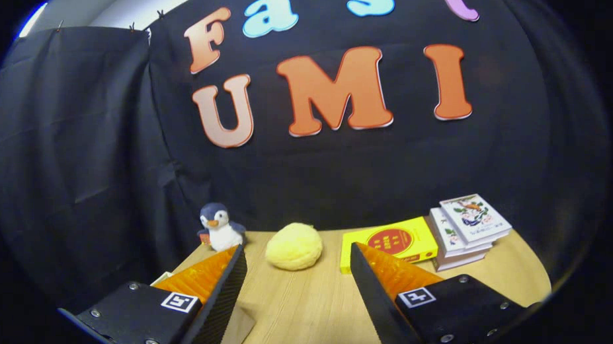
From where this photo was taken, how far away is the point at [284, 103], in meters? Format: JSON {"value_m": 0.707}
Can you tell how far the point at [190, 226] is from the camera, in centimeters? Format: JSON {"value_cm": 97.0}
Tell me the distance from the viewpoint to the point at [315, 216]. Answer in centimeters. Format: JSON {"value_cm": 81.7}
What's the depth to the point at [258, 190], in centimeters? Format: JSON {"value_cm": 85.6}
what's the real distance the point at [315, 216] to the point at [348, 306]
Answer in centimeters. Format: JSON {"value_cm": 45.0}
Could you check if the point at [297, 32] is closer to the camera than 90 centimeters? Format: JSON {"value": true}
